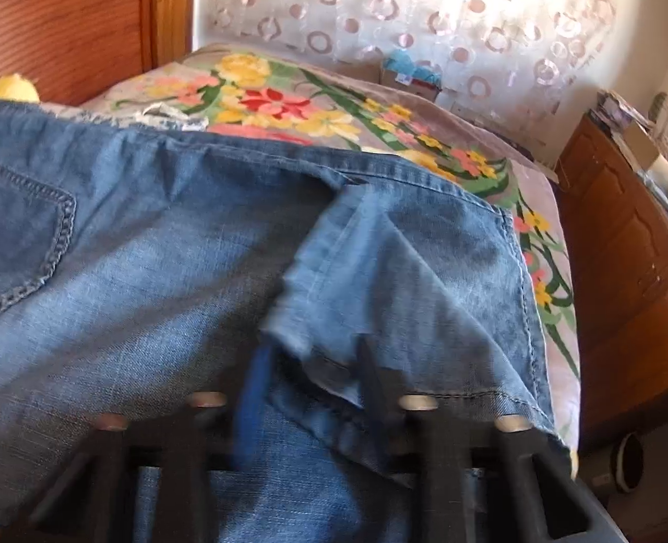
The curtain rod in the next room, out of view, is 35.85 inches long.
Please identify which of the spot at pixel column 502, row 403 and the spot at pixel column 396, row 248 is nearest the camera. spot at pixel column 502, row 403
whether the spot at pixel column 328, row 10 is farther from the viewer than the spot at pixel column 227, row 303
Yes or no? yes
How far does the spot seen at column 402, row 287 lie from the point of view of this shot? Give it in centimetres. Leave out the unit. 14.9
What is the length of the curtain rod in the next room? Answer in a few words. 35.85 inches
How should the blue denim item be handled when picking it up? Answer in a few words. Pinch an edge and lift gently
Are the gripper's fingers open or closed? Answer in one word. Open
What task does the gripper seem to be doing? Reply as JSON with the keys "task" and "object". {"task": "folding", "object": "denim garment"}
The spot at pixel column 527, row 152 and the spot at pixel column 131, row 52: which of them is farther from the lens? spot at pixel column 527, row 152
